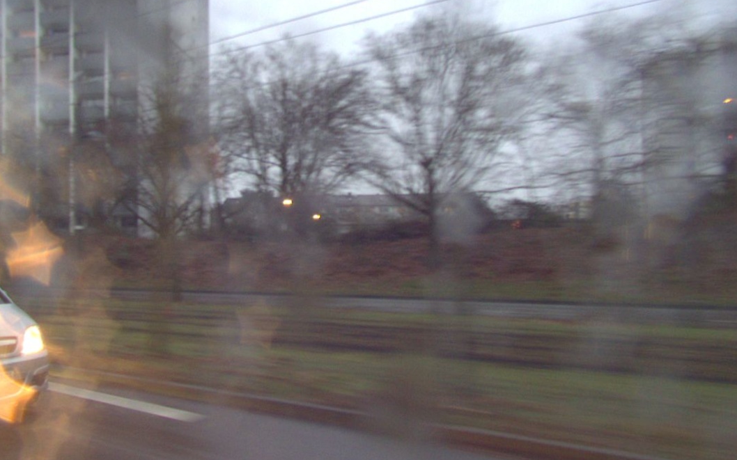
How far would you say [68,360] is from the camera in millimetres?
8757

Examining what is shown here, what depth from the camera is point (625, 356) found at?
9391mm

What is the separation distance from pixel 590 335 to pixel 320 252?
77.2ft

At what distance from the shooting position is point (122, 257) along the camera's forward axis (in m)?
40.3

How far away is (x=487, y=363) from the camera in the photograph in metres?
9.16

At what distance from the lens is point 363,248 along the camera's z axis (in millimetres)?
34681

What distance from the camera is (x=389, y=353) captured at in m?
9.95

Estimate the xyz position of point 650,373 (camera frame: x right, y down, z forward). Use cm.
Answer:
(312, 157, 817)

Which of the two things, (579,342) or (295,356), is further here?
(579,342)

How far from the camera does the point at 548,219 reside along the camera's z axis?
3475cm

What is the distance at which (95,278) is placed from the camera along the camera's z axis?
3940 cm

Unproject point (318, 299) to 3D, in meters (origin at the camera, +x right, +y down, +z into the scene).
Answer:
(-2.08, 2.80, 28.52)

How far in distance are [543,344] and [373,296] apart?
56.0ft

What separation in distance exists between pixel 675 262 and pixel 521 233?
718 cm

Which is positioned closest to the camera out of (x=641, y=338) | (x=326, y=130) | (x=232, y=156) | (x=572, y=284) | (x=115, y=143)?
(x=641, y=338)

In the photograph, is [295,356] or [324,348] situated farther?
[324,348]

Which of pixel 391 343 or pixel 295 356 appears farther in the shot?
pixel 391 343

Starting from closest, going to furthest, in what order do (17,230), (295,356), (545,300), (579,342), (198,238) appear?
(295,356), (579,342), (545,300), (198,238), (17,230)

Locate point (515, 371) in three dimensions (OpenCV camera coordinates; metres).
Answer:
(1.69, 1.63, 8.39)

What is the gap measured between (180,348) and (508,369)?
194 inches

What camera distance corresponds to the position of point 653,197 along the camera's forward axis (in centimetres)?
3001

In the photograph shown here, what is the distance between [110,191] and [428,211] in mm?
25957

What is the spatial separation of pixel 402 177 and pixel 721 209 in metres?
12.5
